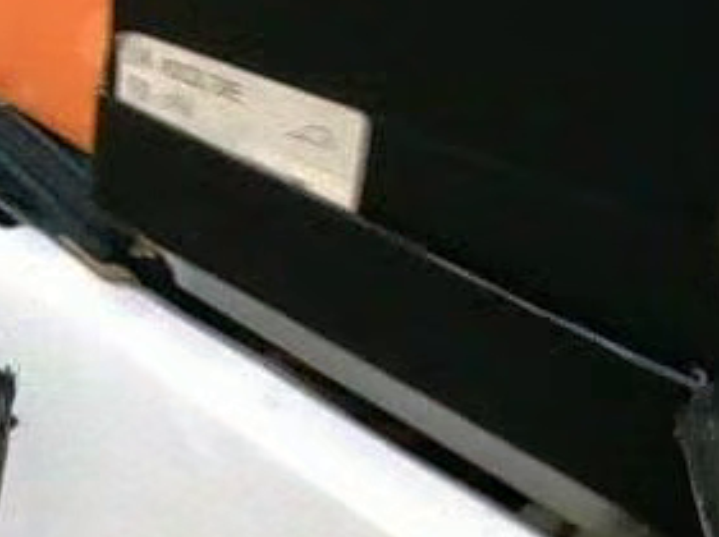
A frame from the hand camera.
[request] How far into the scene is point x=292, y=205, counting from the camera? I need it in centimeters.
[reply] Around 21.8 cm.
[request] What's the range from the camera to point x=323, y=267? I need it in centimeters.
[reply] Maybe 21.8 cm.
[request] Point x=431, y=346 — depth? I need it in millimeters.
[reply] Estimated at 208 mm.
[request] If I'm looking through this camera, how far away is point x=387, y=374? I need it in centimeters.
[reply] 22.1 cm, roughly.
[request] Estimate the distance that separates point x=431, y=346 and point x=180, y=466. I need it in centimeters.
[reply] Estimated: 8.0 cm.
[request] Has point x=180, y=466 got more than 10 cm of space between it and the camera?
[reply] Yes.
